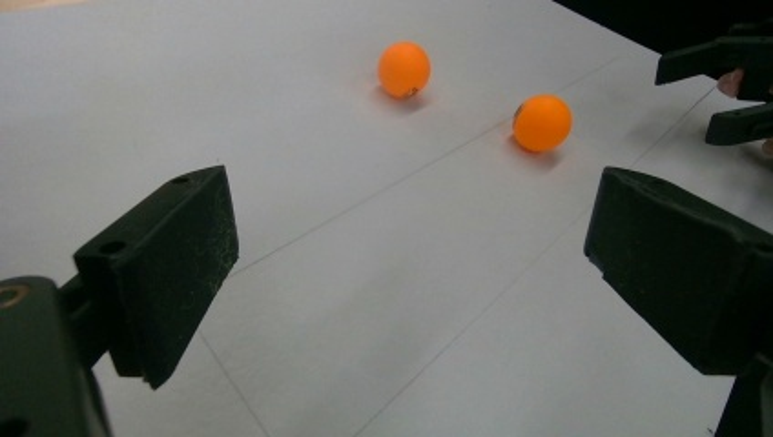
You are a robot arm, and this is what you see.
Depth to the orange ball seen at 403,62, please. [centimeters]
Answer: 28.4 cm.
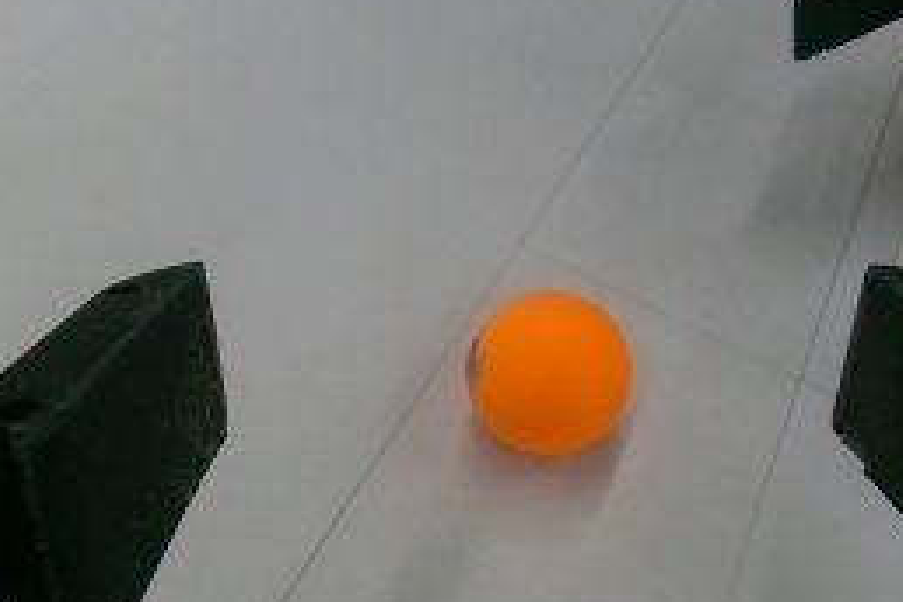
Depth to the orange ball, please. [centimeters]
Answer: 17.0 cm.
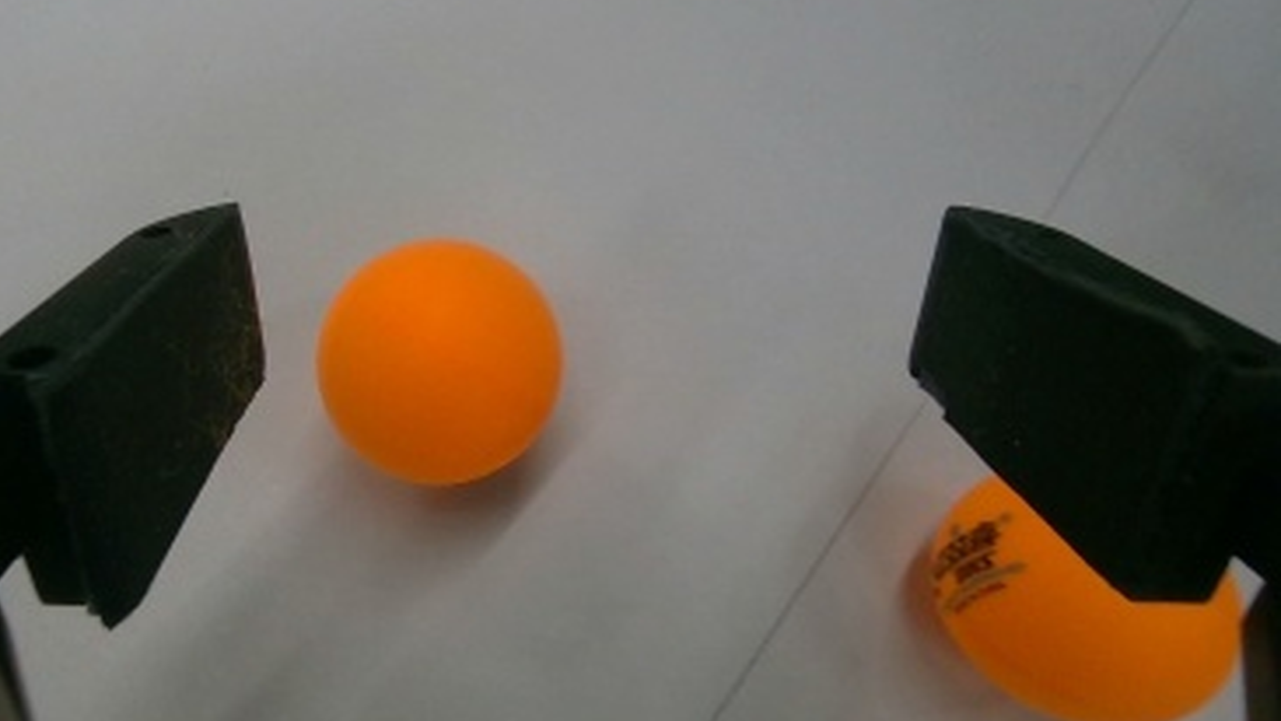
Depth to the orange ball seen at 439,348, please. [centimeters]
Answer: 10.8 cm.
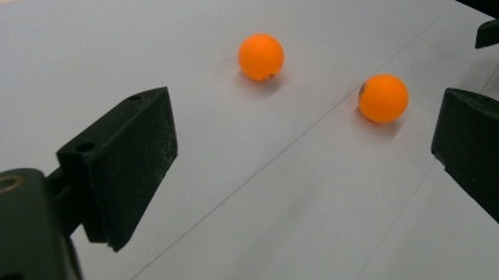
Depth to the orange ball seen at 383,96, please. [centimeters]
Answer: 22.9 cm.
